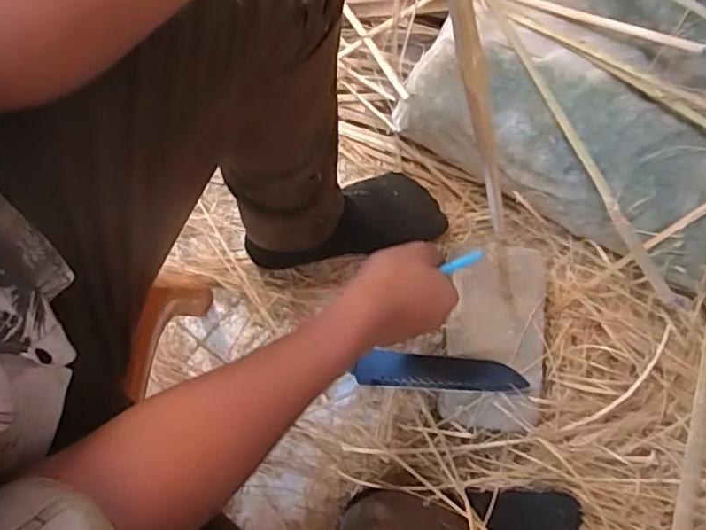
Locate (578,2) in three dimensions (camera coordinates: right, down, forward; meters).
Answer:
(0.259, -0.302, 0.698)

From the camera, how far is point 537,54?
0.687 meters

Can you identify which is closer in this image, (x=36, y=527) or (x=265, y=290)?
(x=36, y=527)

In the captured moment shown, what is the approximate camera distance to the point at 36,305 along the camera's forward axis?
345 mm

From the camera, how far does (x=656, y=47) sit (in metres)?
0.700

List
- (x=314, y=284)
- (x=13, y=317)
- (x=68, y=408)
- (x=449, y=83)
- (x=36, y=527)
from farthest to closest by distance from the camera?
(x=314, y=284) → (x=449, y=83) → (x=68, y=408) → (x=13, y=317) → (x=36, y=527)

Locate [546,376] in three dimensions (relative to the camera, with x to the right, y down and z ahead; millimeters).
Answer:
(224, 129, 703)

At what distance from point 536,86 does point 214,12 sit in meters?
0.445

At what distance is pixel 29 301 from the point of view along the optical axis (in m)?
0.340

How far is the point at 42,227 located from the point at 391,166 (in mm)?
497

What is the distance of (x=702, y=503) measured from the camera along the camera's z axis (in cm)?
64.1

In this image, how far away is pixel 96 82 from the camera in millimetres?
313

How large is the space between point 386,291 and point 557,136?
0.331m

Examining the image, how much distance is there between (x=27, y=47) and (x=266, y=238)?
15.47 inches

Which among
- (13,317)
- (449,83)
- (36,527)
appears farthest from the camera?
(449,83)

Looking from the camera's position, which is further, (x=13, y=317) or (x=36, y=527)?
(x=13, y=317)

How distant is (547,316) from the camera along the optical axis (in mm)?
734

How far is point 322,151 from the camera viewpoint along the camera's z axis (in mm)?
559

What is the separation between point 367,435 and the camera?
0.696 m

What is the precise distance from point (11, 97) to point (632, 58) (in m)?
0.654

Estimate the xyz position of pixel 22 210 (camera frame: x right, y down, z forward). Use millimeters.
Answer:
(-205, -34, 353)

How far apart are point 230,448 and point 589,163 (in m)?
0.497

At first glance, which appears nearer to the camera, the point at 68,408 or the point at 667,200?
the point at 68,408
